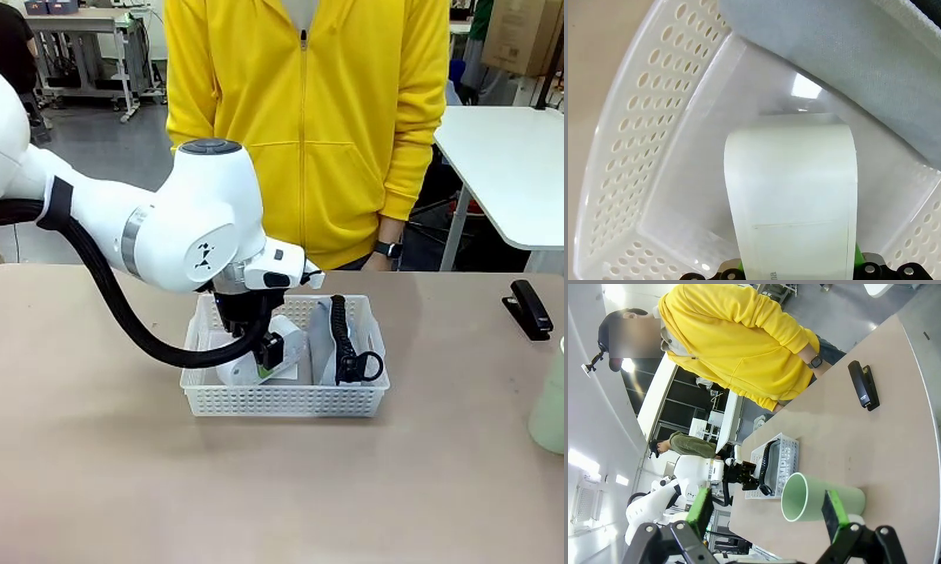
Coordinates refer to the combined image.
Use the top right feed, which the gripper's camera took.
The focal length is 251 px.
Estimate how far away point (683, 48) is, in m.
0.12
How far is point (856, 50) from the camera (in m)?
0.10
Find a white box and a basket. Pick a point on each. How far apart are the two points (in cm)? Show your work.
White box: at (789, 197), depth ≈ 8.5 cm
Basket: at (633, 142), depth ≈ 12.6 cm
Gap across the image ≈ 9.0 cm
Depth gap = 12.6 − 8.5 = 4.1 cm
Distance = √(gap across the image² + depth gap²) = √(9.0² + 4.1²) = 9.9 cm
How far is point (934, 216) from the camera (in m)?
0.16
